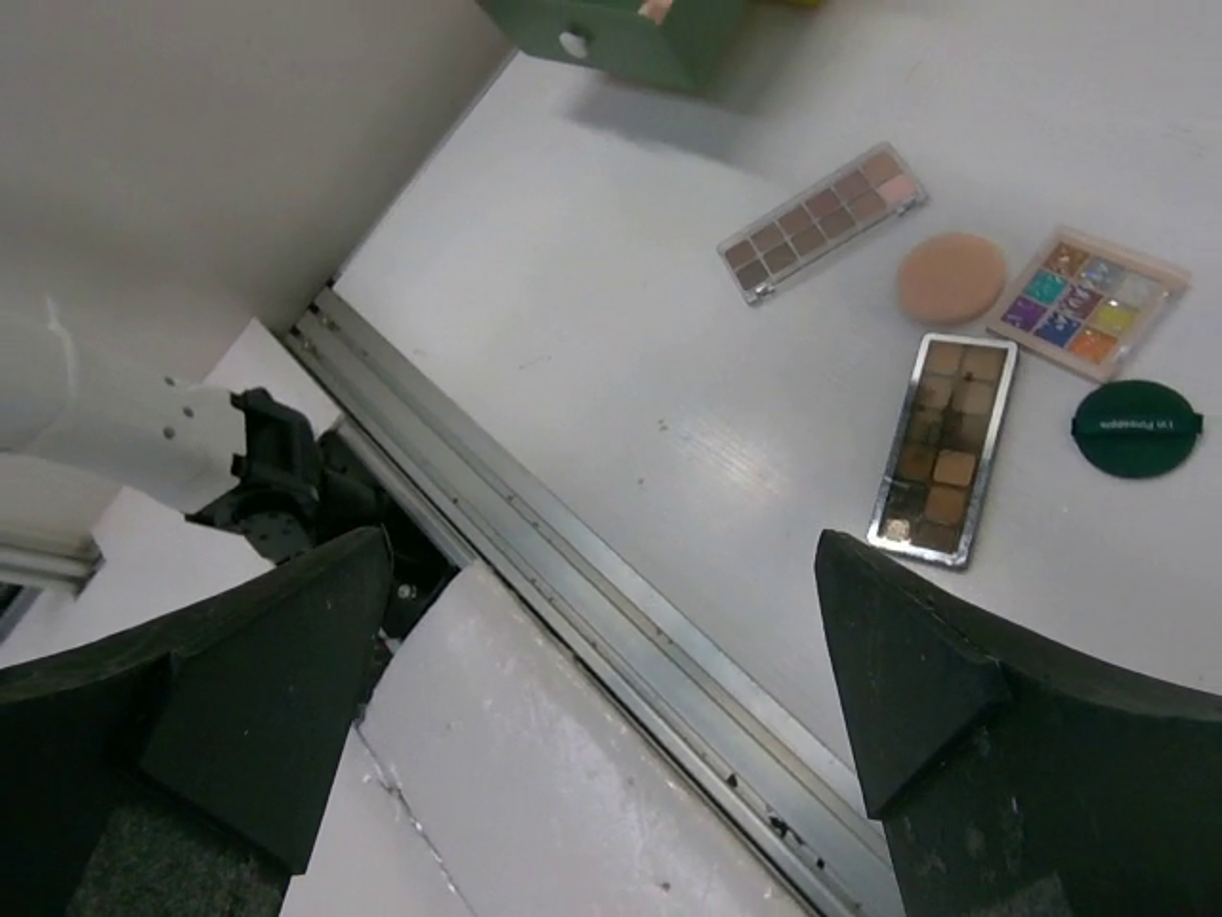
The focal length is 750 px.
(1) is the glitter palette @ (1089,297) thinner than 20 cm across
Write 1 for yes and 0 for no.
Solution: 1
(2) Guess how far the dark green compact @ (1135,428) is from the lens. [cm] Round it.
Solution: It's 37 cm away.
(3) What's the depth of the glitter palette @ (1089,297) in this frame, in cm? Round it.
Solution: It's 40 cm away.
(4) How far off is the small white knob from whoever took this picture, in cm? Round it.
Solution: It's roughly 52 cm from the lens.
